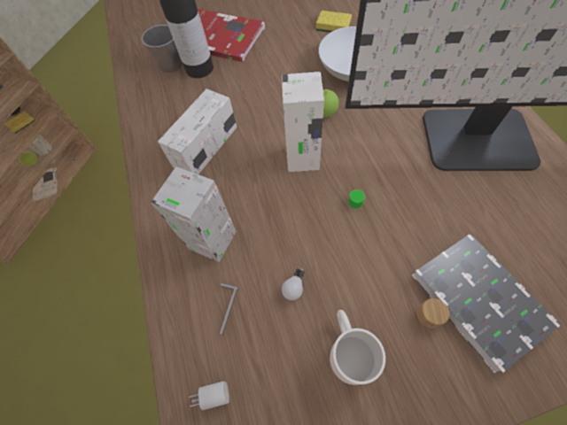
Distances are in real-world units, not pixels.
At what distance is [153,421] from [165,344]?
3.396 feet

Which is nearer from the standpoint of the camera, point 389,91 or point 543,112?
point 389,91

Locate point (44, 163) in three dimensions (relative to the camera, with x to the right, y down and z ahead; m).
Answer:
(-1.271, -0.262, 1.784)

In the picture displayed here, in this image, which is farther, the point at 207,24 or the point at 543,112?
the point at 543,112

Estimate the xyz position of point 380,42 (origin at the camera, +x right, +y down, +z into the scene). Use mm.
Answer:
(156, -274, 539)

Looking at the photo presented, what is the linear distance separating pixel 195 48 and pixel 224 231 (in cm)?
48.9

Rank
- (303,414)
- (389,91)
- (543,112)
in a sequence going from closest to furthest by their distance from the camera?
(303,414) < (389,91) < (543,112)

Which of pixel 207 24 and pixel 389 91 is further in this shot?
pixel 207 24

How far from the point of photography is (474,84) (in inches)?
23.85

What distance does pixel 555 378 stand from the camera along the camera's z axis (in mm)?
521

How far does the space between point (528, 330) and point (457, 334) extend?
10.3 centimetres

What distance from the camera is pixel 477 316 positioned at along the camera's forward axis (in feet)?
1.789

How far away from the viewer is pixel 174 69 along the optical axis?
2.944 ft

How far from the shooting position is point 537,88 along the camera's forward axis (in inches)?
23.92

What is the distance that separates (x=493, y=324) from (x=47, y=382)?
1715 millimetres

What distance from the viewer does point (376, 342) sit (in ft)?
1.640

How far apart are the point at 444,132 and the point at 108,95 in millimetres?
2233

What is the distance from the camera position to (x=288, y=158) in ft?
2.259

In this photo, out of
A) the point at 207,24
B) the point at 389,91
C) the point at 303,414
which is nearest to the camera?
the point at 303,414

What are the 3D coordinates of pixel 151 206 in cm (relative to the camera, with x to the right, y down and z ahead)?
(-28.0, -1.2, 70.9)

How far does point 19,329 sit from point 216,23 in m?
1.608

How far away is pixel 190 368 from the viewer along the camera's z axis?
21.94 inches

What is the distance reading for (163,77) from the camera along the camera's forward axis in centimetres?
89.6
